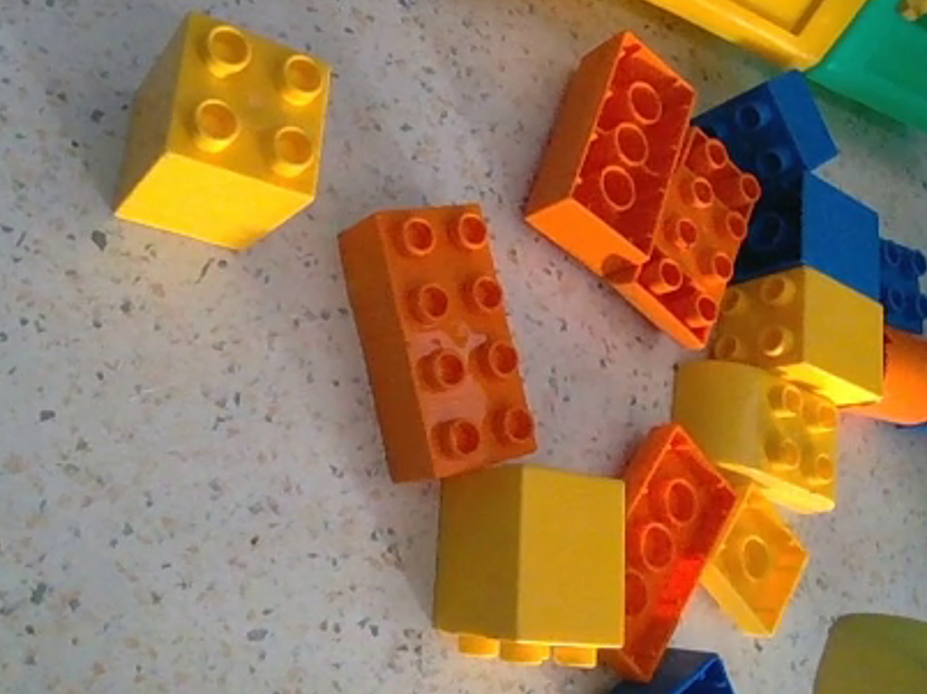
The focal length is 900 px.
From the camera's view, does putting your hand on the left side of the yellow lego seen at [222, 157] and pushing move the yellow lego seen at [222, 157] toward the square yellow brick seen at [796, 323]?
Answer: Yes.
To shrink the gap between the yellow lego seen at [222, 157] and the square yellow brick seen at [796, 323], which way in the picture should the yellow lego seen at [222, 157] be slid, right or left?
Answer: Right.
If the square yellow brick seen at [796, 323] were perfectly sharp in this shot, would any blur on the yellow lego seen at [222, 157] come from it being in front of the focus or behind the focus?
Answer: In front of the focus.
